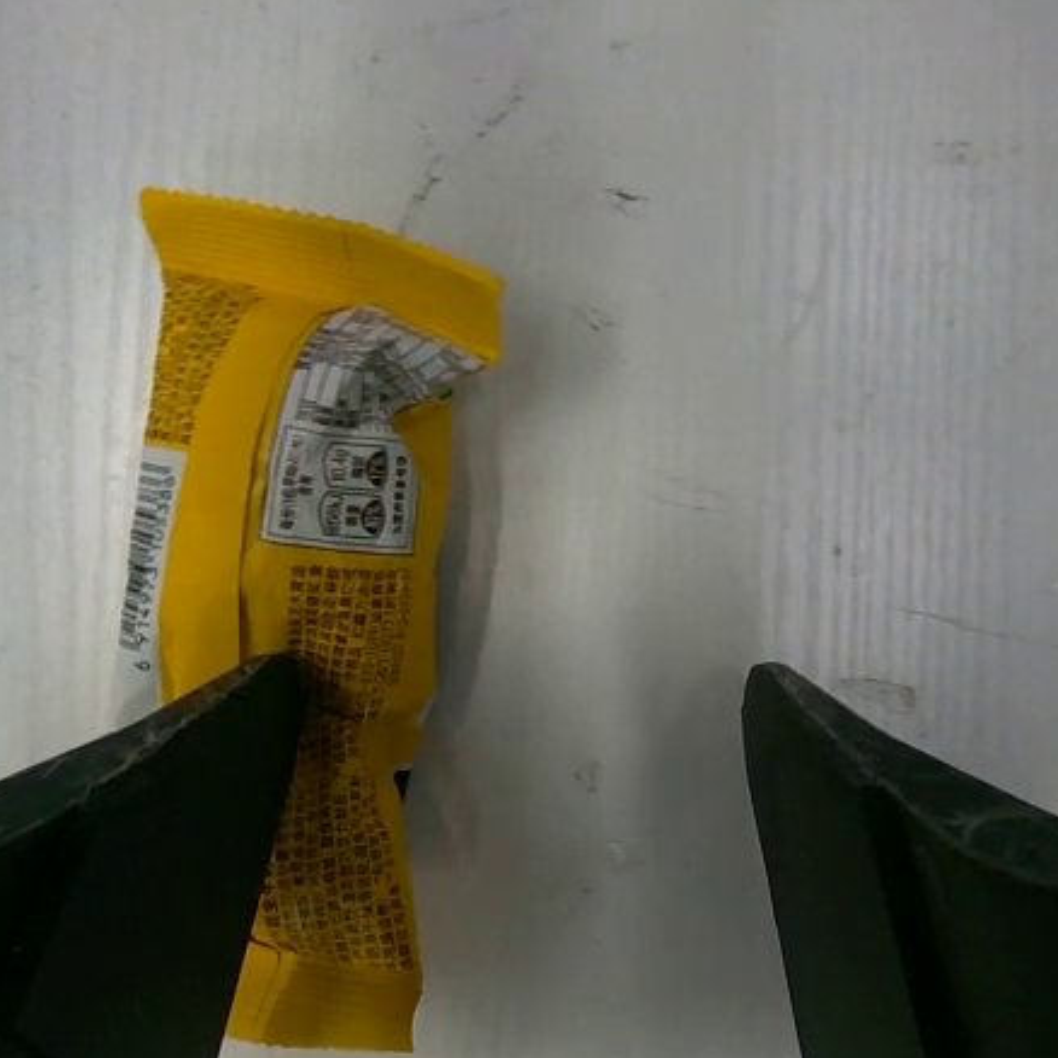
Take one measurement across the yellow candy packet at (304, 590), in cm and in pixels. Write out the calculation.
True span: about 12.5 cm
Endpoints: (280, 1042), (324, 219)
Apparent span = sqrt((324 - 280)^2 + (1042 - 219)^2) = 824 px
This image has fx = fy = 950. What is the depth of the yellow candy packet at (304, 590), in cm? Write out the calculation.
Depth = focal length * true span / apparent span = 950 * 12.5 / 824 = 14.4 cm
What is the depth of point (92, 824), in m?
0.09
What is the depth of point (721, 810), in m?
0.16
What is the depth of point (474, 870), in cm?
16.7
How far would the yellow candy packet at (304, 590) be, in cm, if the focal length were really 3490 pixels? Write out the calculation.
Depth = focal length * true span / apparent span = 3490 * 12.5 / 824 = 52.9 cm
